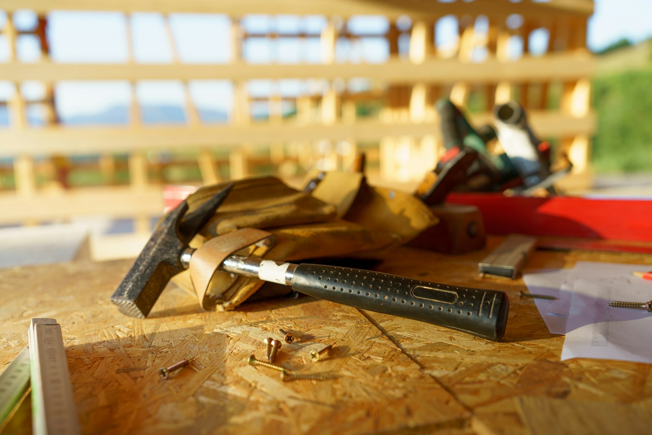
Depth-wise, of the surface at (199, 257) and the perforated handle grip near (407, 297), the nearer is the perforated handle grip near (407, 297).
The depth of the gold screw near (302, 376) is 14.6 inches.
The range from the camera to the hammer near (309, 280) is 17.3 inches.
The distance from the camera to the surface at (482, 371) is 14.6 inches.
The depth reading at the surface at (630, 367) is 14.5 inches.
